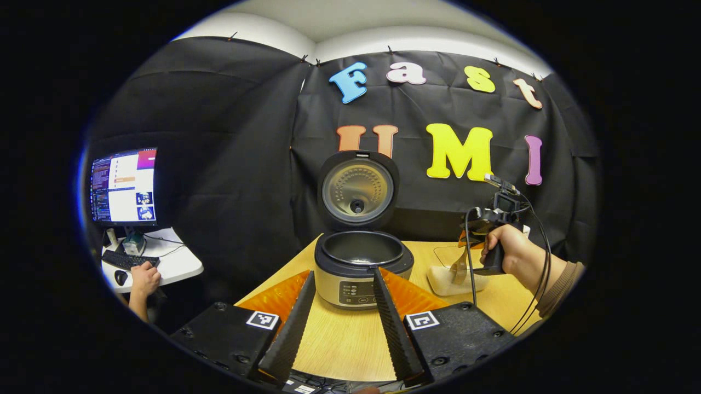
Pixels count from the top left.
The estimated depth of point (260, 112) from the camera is 75.6 cm.
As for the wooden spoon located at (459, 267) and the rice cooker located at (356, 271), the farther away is the wooden spoon.
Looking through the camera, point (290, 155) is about 94.2 cm away.
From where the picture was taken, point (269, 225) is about 88.4 cm away.
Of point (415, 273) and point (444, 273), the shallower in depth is point (444, 273).
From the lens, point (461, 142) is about 62.6 cm away.
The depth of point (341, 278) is 28.5 cm.
